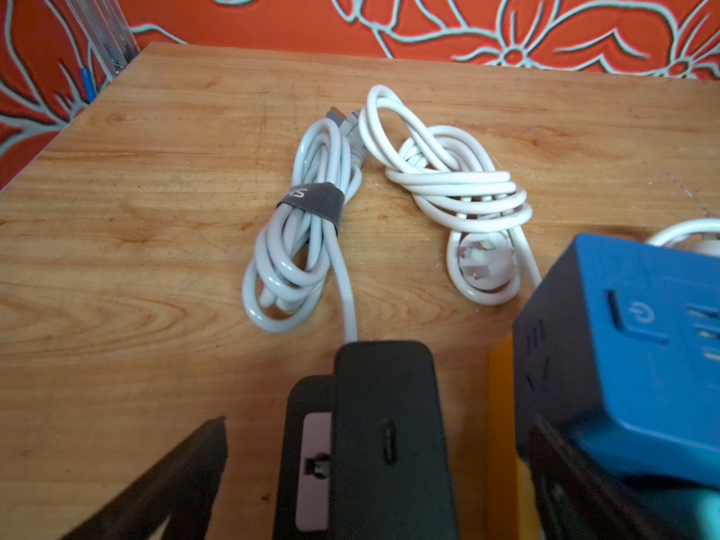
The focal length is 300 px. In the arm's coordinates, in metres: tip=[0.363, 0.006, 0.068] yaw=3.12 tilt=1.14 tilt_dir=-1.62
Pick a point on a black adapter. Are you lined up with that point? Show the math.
Black adapter: at (380, 411)
Spot straight below the gripper: (372, 432)
Offset right in the image: about 0.000 m
Offset up in the image: about -0.001 m
Image right, in the arm's axes = (cos(yaw), sin(yaw)) = (cos(3.12), sin(3.12)) = (-1.000, 0.022)
Image up, in the arm's axes = (-sin(yaw), cos(yaw)) = (-0.022, -1.000)
Move = offset right * image right + offset up * image up = 0.000 * (-1.000, 0.022) + (-0.001) * (-0.022, -1.000) = (0.000, 0.001) m
New position = tip + move = (0.363, 0.006) + (0.000, 0.001) = (0.363, 0.007) m
Distance to move = sqrt(0.000^2 + 0.001^2) = 0.001 m
Lined up (within 0.02 m)? 0.001 < 0.02, so yes
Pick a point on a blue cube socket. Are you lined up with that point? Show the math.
Blue cube socket: at (655, 355)
Spot straight below the gripper: (372, 432)
Offset right in the image: about 0.071 m
Offset up in the image: about 0.011 m
Image right, in the arm's axes = (cos(yaw), sin(yaw)) = (cos(3.12), sin(3.12)) = (-1.000, 0.022)
Image up, in the arm's axes = (-sin(yaw), cos(yaw)) = (-0.022, -1.000)
Move = offset right * image right + offset up * image up = 0.071 * (-1.000, 0.022) + 0.011 * (-0.022, -1.000) = (-0.071, -0.009) m
New position = tip + move = (0.363, 0.006) + (-0.071, -0.009) = (0.292, -0.003) m
Distance to move = sqrt((-0.071)^2 + (-0.009)^2) = 0.072 m
Lined up (within 0.02 m)? 0.072 >= 0.02, so no
